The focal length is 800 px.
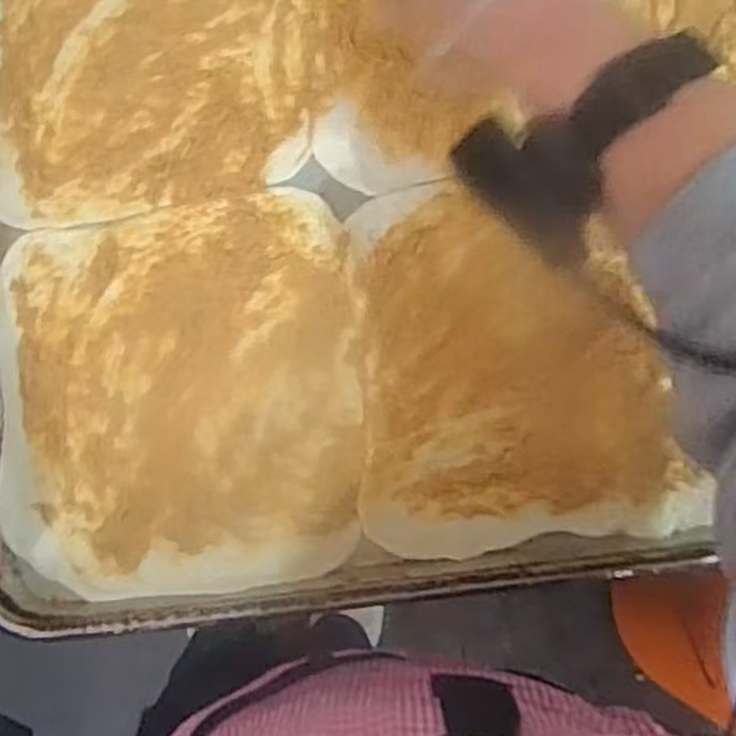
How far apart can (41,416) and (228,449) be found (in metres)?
0.097

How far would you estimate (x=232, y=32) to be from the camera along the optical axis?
0.434 m

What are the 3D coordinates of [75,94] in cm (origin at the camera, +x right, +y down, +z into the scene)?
(-16.5, -15.4, 41.3)

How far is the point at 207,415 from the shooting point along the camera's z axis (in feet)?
1.341

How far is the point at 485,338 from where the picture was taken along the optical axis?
436 millimetres

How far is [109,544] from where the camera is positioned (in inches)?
15.72

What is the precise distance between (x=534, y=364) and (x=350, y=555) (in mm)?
135

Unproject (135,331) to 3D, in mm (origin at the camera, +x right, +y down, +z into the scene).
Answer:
(-123, -20, 406)

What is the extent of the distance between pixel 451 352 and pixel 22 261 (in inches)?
9.13

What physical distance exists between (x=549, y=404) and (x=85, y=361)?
23.9 cm

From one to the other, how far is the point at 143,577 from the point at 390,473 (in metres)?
0.132

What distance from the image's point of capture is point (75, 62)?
0.415 meters

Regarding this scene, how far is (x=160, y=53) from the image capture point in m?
0.425

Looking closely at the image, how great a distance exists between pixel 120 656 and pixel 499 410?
1.031 meters

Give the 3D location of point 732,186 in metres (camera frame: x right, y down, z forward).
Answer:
(0.124, -0.067, 0.303)

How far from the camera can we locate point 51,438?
15.58 inches

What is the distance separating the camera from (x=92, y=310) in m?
0.403

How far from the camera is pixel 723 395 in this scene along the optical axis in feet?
1.034
